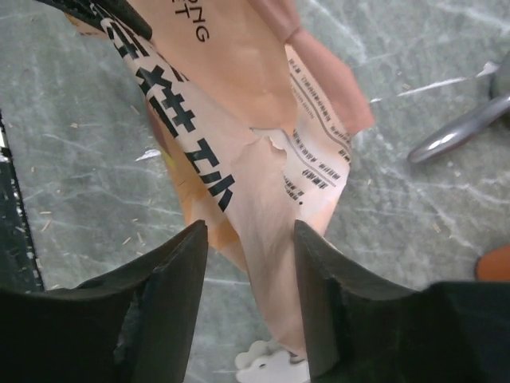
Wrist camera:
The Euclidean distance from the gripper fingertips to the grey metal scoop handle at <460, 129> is eighteen centimetres.
